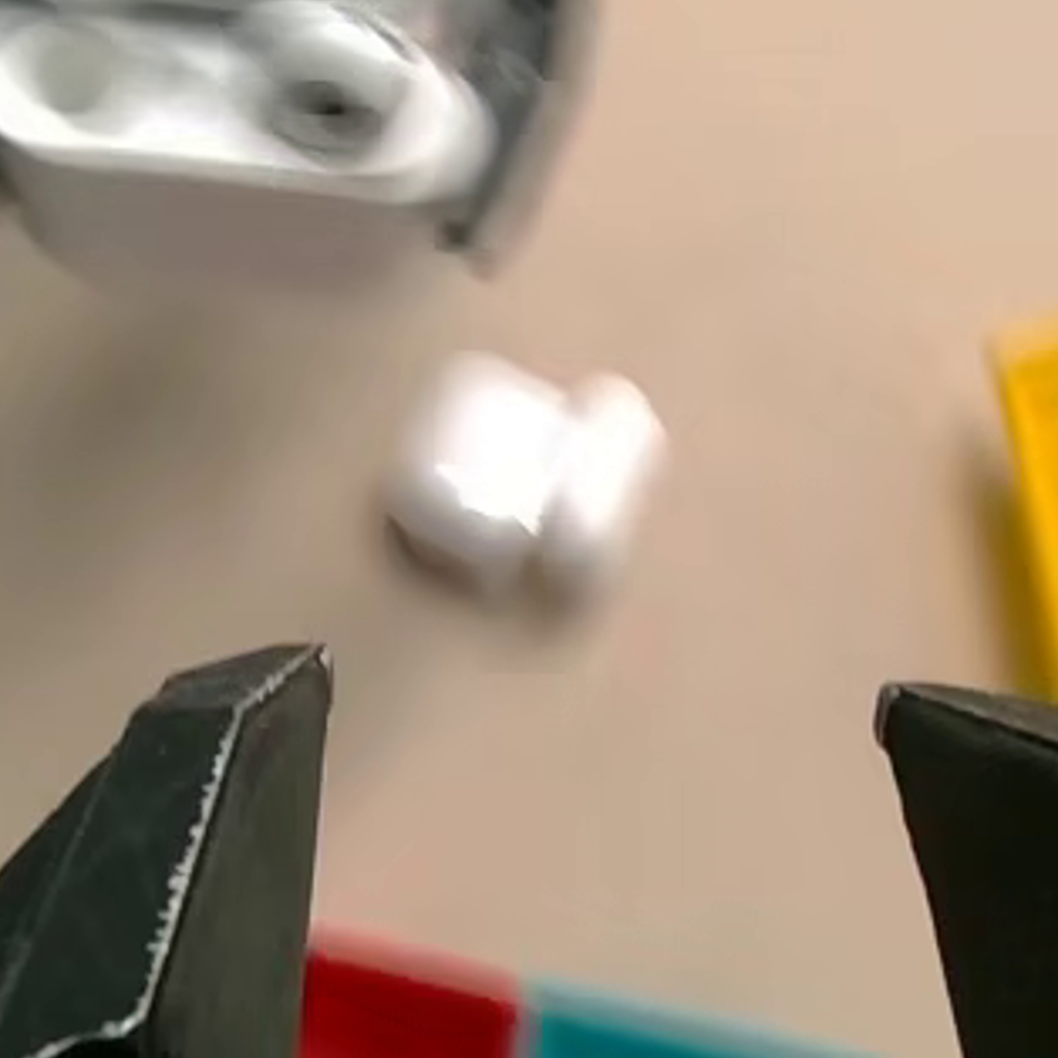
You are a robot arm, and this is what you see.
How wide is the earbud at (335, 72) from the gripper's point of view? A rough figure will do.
Best guess: 2 centimeters.

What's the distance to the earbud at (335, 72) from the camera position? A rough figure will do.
About 14 centimeters from the camera.

